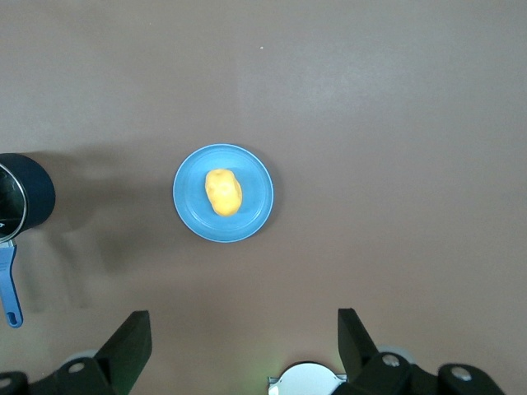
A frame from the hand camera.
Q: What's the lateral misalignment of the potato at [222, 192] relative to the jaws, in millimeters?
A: 62 millimeters to the left
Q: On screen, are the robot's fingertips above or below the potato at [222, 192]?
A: Below
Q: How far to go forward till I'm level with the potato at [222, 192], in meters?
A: Roughly 0.417 meters
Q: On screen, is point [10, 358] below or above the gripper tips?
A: Below
